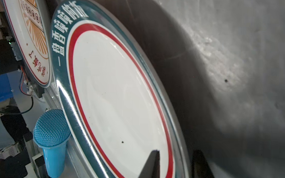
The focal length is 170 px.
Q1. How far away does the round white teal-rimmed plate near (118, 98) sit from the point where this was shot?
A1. 5.6 inches

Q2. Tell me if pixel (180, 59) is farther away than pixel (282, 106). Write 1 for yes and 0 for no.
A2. 1

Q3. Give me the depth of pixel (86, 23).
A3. 4.9 inches

